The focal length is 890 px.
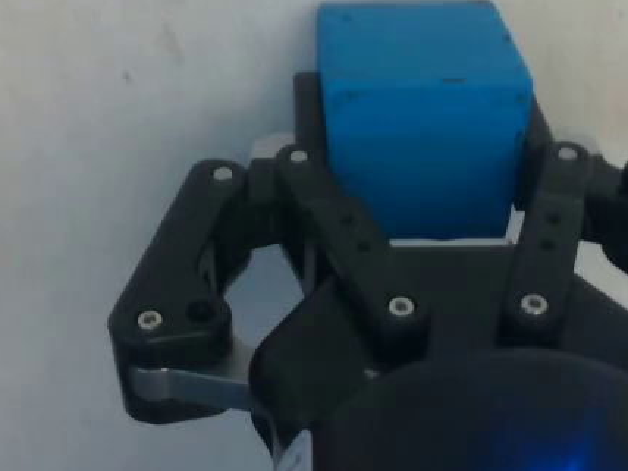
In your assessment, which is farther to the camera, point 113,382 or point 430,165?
point 113,382

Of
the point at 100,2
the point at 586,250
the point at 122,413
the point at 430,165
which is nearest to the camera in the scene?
the point at 430,165

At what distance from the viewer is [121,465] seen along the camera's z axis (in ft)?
1.237

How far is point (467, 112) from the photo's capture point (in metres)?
0.210

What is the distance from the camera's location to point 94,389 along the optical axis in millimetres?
347

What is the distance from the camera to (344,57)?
224mm

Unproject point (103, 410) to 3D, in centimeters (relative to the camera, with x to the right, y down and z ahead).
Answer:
(-8.4, 6.9, 35.5)

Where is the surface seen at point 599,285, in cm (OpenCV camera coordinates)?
(10.8, 1.9, 34.0)

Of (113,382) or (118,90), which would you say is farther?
(113,382)

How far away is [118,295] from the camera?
1.044 ft

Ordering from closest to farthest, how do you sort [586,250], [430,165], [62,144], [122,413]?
1. [430,165]
2. [62,144]
3. [586,250]
4. [122,413]

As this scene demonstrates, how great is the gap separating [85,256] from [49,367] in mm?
58

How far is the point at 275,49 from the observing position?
10.38 inches

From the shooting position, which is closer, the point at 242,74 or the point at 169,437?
the point at 242,74

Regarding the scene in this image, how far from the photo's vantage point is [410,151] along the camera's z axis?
0.216 meters

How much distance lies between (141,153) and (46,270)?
60 millimetres

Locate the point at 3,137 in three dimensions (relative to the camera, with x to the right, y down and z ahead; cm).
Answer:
(-9.5, -3.0, 27.5)

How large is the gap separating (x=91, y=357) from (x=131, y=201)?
0.247ft

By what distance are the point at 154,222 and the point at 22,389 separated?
98mm

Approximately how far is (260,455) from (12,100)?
18.7 centimetres

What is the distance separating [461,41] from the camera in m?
0.232

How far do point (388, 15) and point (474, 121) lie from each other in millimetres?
50

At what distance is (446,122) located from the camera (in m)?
0.212
